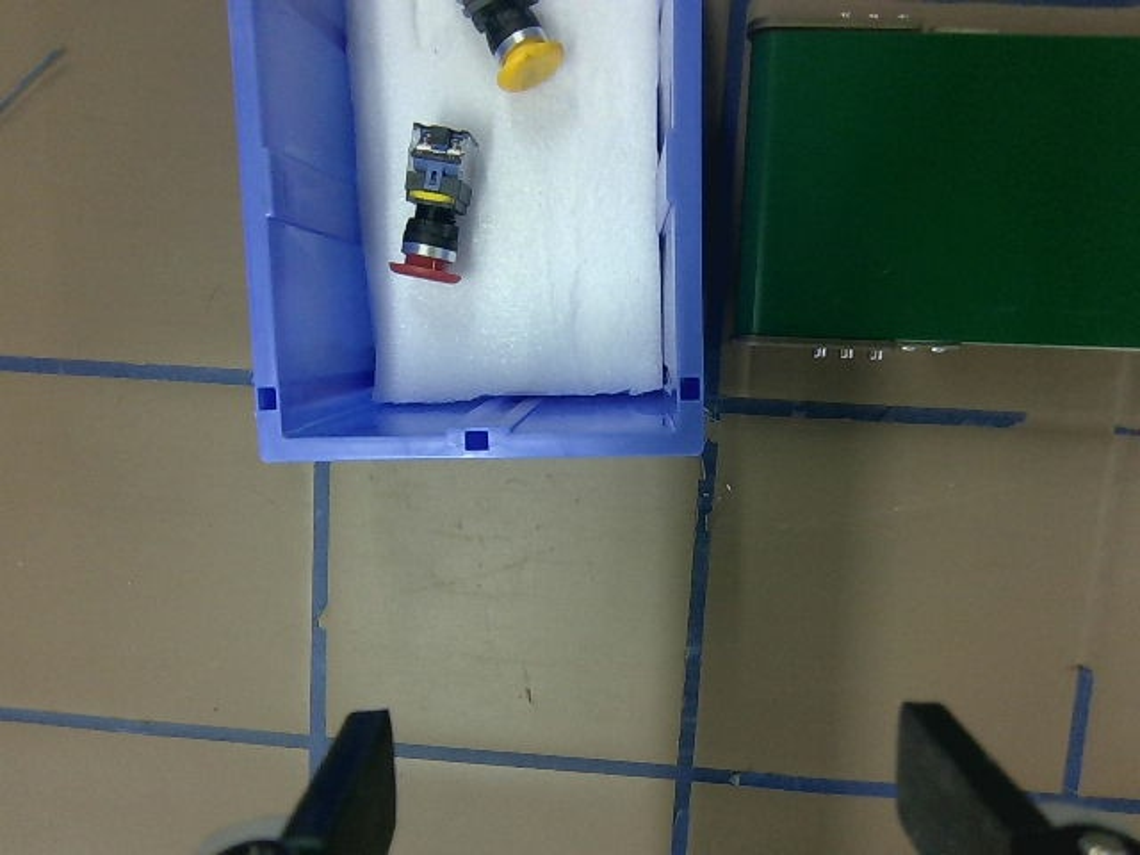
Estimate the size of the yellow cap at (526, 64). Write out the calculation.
Actual size ≈ 3.9 cm
Edges: (497, 79), (562, 47)
Apparent size = √((562 - 497)² + (79 - 47)²) = 72 px
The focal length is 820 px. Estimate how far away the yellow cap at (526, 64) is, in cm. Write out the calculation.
Depth = focal length · actual size / apparent size = 820 · 3.9 / 72 = 44.4 cm
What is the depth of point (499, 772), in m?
0.533
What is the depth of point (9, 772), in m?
0.553
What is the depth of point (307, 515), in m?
0.517
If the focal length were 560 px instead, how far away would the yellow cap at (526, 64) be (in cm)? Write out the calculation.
Depth = focal length · actual size / apparent size = 560 · 3.9 / 72 = 30.3 cm
